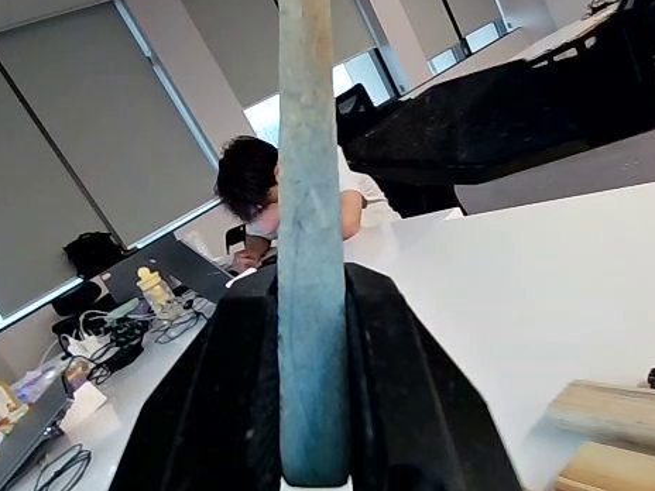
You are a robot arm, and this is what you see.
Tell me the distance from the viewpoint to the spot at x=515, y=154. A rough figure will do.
around 0.12 m
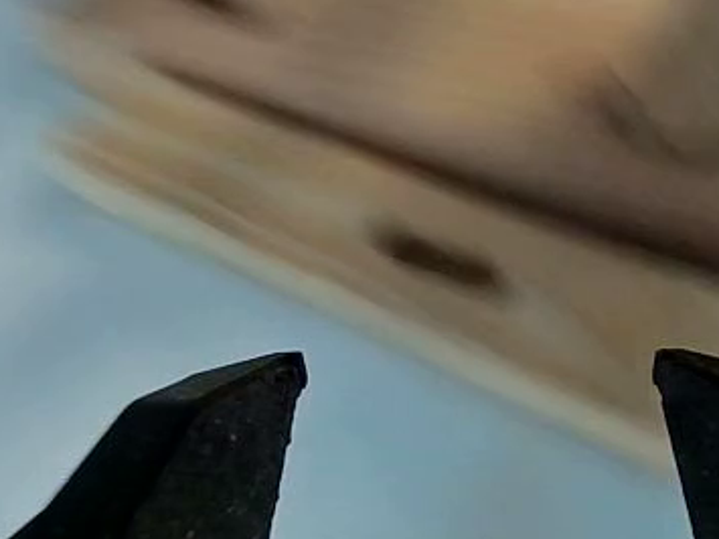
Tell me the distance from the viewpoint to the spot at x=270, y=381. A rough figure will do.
around 0.09 m
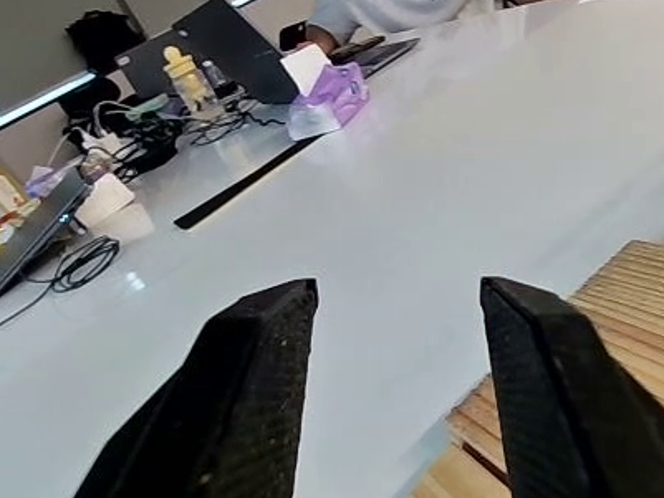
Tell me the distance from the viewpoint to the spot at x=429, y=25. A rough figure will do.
around 1.08 m
